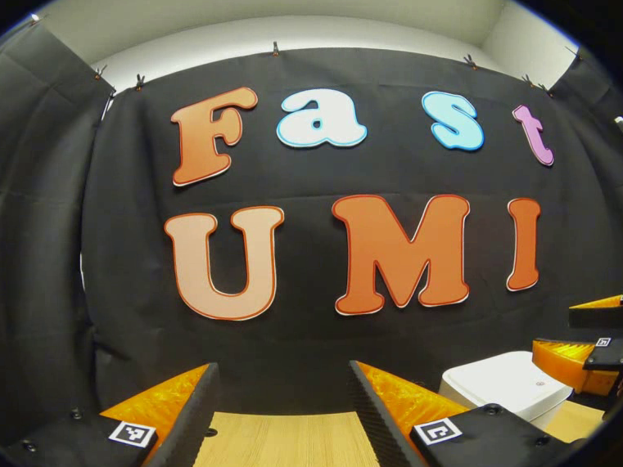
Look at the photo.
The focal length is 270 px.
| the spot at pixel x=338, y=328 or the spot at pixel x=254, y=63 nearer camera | The spot at pixel x=338, y=328. |
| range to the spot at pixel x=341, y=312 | 532 millimeters. |
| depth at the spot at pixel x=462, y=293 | 532 millimeters. |
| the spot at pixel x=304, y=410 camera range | 516 millimeters. |
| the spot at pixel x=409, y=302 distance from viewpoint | 533 millimeters. |
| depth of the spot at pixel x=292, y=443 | 389 millimeters. |
